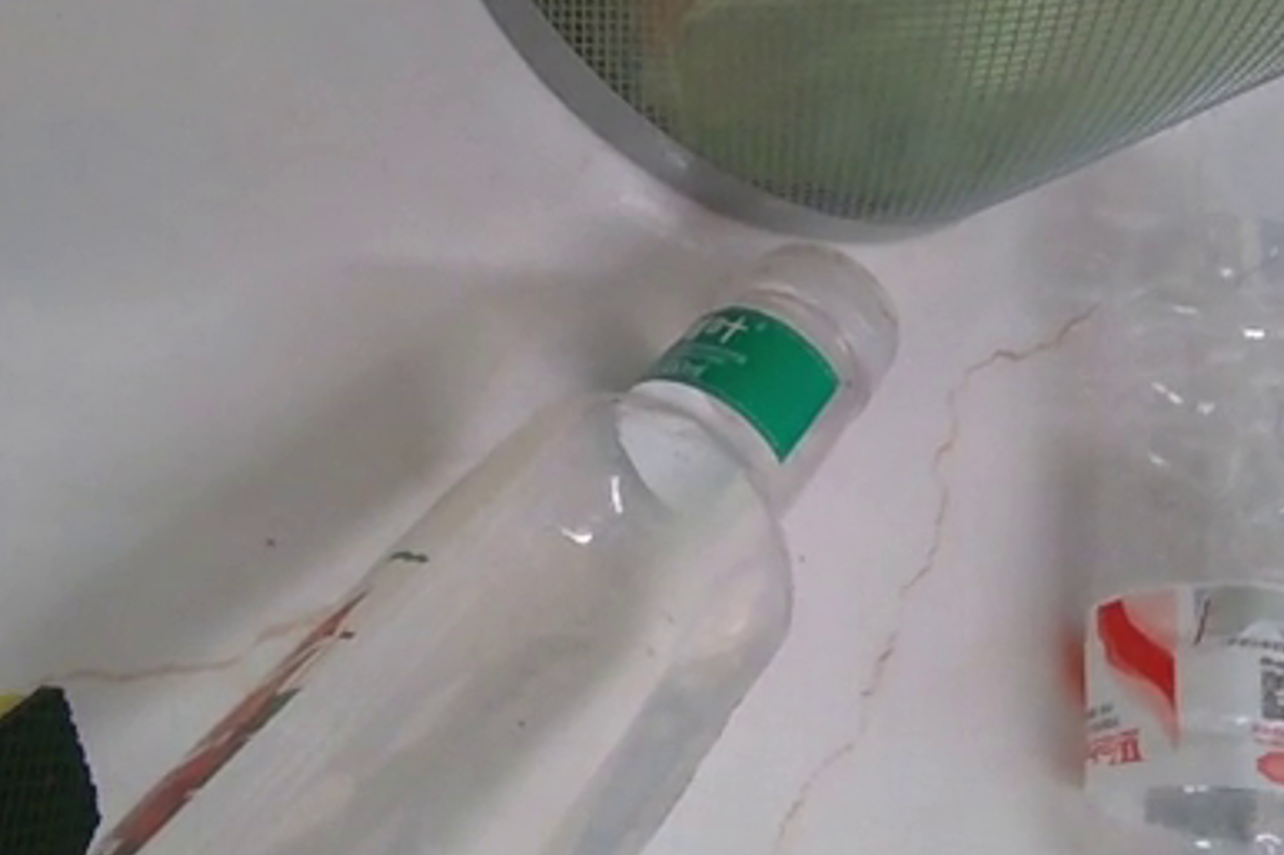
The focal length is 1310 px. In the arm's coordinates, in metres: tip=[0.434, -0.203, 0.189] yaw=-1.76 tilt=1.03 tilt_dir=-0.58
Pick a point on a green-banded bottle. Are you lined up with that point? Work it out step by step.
Green-banded bottle: at (600, 667)
Spot straight below the gripper: (297, 831)
Error right in the image ≈ 0.045 m
Error up in the image ≈ 0.026 m
Image right, in the arm's axes = (cos(yaw), sin(yaw)) = (cos(-1.76), sin(-1.76)) = (-0.188, -0.982)
Image up, in the arm's axes = (-sin(yaw), cos(yaw)) = (0.982, -0.188)
Move = error right × image right + error up × image up = 0.045 × (-0.188, -0.982) + 0.026 × (0.982, -0.188) = (0.017, -0.049) m
Goal = tip + move = (0.434, -0.203) + (0.017, -0.049) = (0.451, -0.252) m
Distance to move = √(0.017² + (-0.049)²) = 0.052 m
Lined up (within 0.02 m)? 0.052 ≥ 0.02, so no
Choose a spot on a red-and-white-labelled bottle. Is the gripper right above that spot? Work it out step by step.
Red-and-white-labelled bottle: at (1232, 603)
Spot straight below the gripper: (297, 831)
Error right in the image ≈ 0.210 m
Error up in the image ≈ 0.054 m
Image right, in the arm's axes = (cos(yaw), sin(yaw)) = (cos(-1.76), sin(-1.76)) = (-0.188, -0.982)
Image up, in the arm's axes = (-sin(yaw), cos(yaw)) = (0.982, -0.188)
Move = error right × image right + error up × image up = 0.210 × (-0.188, -0.982) + 0.054 × (0.982, -0.188) = (0.014, -0.216) m
Goal = tip + move = (0.434, -0.203) + (0.014, -0.216) = (0.448, -0.419) m
Distance to move = √(0.014² + (-0.216)²) = 0.216 m
Lined up (within 0.02 m)? 0.216 ≥ 0.02, so no
